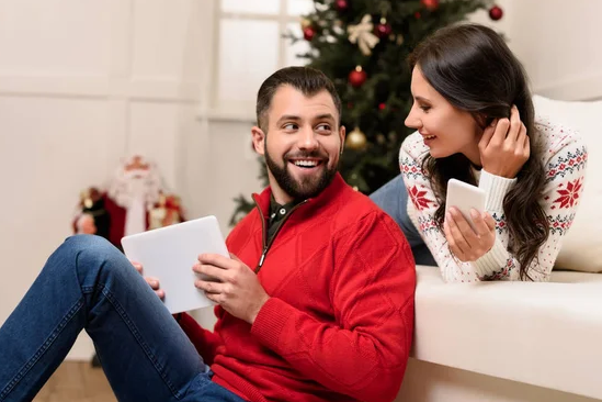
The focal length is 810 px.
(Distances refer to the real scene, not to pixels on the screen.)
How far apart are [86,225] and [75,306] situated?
2.16m

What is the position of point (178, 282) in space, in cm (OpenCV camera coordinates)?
(-23, 15, 151)

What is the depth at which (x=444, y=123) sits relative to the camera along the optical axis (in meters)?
1.47

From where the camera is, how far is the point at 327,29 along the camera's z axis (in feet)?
10.5

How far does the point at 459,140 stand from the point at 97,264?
26.9 inches

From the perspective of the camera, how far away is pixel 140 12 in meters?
3.80

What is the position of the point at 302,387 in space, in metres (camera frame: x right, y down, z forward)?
(0.00, 0.32, 1.39)

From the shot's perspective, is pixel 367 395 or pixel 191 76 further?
pixel 191 76

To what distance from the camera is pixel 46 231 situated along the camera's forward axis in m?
3.77

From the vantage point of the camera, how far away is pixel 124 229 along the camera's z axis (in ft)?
11.6

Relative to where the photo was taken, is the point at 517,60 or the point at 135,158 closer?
the point at 517,60

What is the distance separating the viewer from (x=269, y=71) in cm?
388

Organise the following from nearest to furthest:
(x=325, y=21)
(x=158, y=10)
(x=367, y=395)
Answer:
1. (x=367, y=395)
2. (x=325, y=21)
3. (x=158, y=10)

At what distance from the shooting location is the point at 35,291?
1.36 m

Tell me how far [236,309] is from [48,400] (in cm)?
172

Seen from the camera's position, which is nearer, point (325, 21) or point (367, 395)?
point (367, 395)

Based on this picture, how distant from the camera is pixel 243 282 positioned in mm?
1396

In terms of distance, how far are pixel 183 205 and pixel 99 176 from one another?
0.42 metres

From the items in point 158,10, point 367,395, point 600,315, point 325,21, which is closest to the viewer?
point 600,315

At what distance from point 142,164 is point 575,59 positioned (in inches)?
73.8

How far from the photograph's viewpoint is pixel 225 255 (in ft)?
4.74

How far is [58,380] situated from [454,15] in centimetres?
212

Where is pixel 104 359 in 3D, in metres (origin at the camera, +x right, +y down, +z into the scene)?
(-0.35, 0.28, 1.44)
